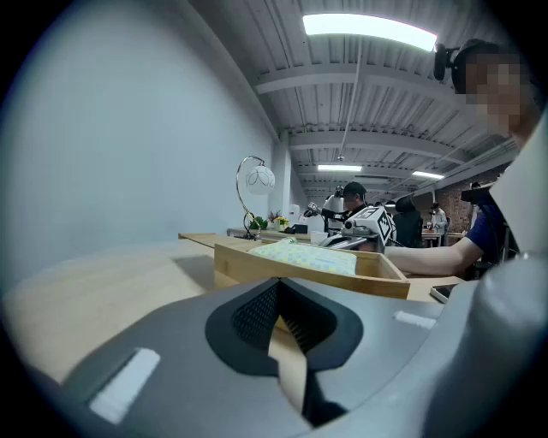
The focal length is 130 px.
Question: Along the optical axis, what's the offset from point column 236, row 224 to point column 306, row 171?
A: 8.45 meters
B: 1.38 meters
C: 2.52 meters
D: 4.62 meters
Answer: C

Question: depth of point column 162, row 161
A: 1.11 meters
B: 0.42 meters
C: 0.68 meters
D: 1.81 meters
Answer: C

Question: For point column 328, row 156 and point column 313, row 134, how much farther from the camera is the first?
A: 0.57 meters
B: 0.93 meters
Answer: B

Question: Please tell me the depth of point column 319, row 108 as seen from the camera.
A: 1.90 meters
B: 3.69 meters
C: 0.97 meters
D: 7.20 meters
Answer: A

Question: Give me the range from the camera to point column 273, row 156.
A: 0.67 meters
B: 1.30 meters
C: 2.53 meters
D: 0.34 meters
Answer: C

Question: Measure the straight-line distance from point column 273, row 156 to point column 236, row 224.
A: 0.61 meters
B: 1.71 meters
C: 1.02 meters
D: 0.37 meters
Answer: B

